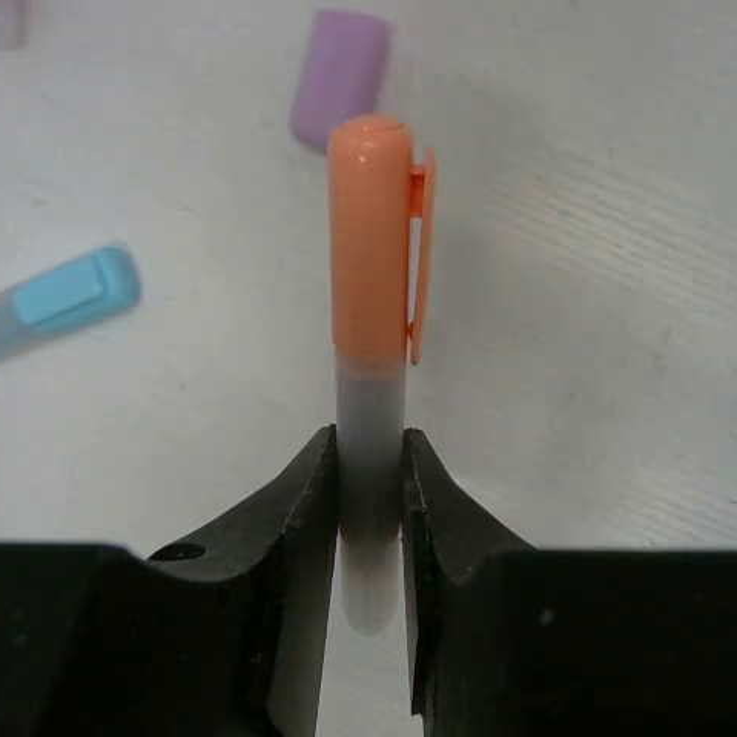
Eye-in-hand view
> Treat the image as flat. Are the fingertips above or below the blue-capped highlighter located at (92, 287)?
Below.
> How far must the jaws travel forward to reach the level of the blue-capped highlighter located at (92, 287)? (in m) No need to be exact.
0.08 m.
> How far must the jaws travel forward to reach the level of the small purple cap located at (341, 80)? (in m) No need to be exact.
0.11 m.
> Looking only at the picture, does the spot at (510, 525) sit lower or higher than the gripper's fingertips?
Lower.
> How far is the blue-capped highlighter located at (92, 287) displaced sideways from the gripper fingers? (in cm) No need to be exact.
Left: 11 cm.
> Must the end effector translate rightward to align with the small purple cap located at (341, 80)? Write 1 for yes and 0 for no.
0
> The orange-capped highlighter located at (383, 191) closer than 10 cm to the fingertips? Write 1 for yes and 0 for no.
1
